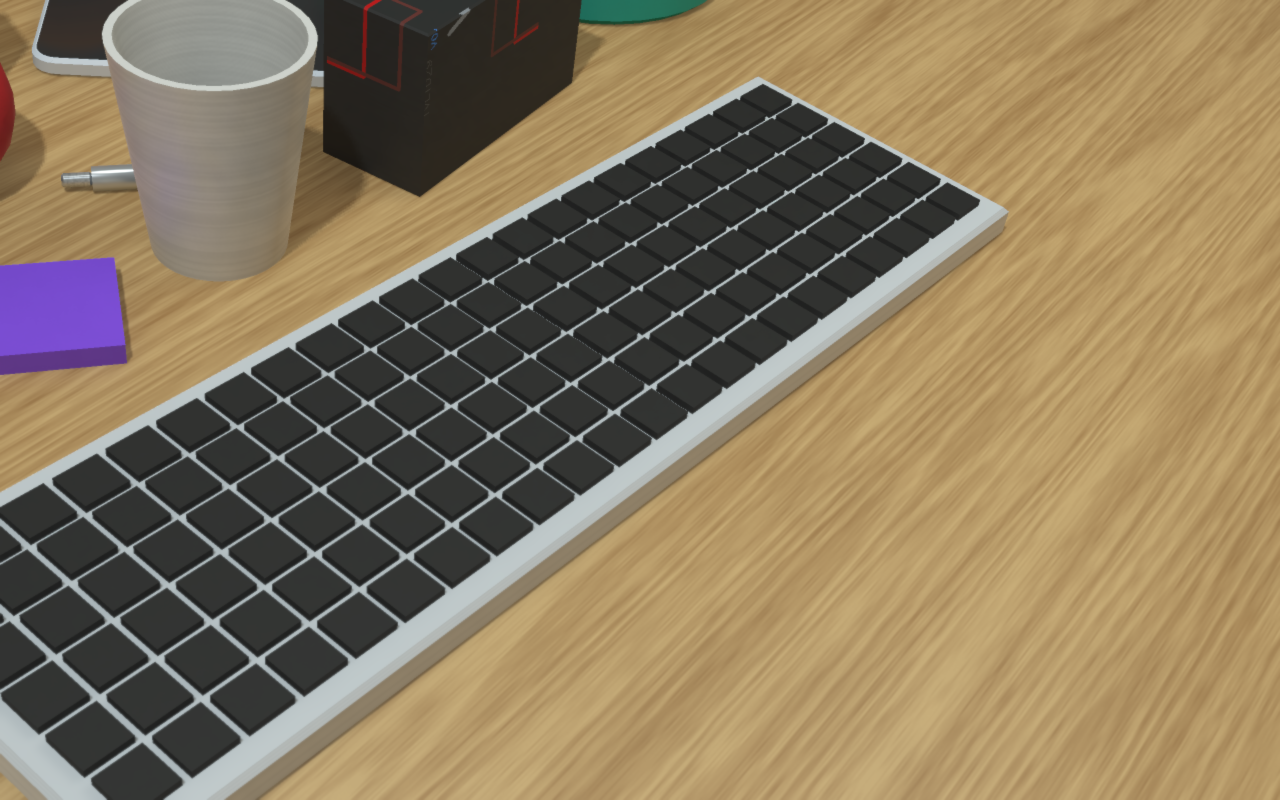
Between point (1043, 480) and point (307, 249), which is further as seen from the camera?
point (307, 249)

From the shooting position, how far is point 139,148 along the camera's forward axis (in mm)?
579

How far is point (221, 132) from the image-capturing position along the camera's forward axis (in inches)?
22.21

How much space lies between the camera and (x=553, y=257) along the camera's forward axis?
62.3 centimetres

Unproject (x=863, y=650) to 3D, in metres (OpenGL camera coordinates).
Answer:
(0.068, -0.077, -0.522)

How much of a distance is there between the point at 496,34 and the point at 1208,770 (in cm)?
37.4

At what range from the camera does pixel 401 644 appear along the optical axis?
483mm

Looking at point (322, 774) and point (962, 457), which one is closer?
point (322, 774)

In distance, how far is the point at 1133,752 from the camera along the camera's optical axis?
1.660 ft

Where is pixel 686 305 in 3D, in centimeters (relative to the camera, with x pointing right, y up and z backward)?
(1.7, 3.4, -61.6)

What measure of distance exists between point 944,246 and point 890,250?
0.026 meters

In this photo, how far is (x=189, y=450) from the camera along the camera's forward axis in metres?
0.528

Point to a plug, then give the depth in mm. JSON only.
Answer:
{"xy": [102, 178], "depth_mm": 639}

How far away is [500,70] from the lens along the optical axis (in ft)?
2.237

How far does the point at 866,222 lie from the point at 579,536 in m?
0.207

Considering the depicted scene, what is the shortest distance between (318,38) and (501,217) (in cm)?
15.0

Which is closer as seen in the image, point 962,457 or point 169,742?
point 169,742

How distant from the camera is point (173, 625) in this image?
47.4cm
